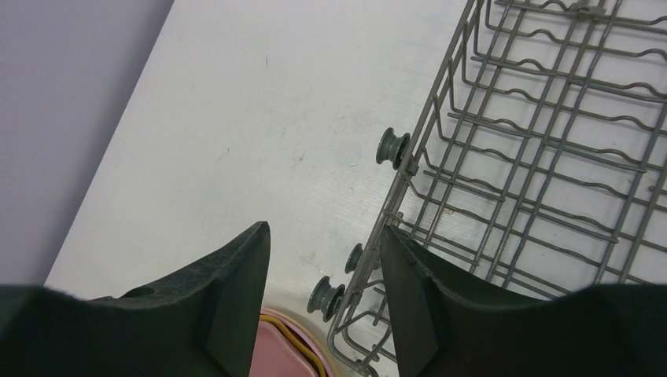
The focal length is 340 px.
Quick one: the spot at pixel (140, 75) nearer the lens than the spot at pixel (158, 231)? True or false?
False
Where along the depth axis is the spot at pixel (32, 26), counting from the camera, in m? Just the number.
0.375
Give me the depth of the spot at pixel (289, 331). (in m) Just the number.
0.295
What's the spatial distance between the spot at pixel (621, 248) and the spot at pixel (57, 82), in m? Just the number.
0.607
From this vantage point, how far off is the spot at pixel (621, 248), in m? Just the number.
0.261
